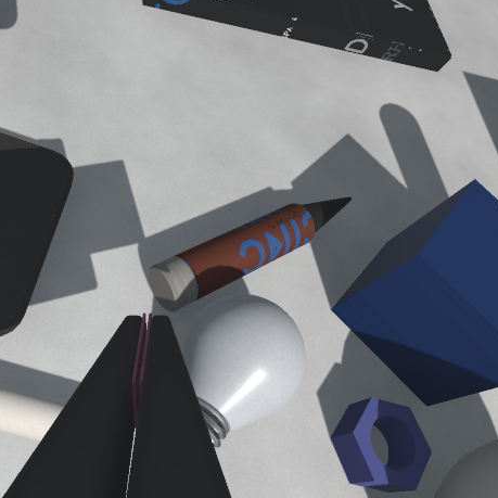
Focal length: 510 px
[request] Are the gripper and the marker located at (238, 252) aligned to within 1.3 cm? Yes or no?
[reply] no
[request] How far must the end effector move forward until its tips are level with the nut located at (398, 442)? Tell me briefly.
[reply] Around 3.5 cm forward.
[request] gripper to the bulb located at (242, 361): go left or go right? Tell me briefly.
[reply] Should be right.
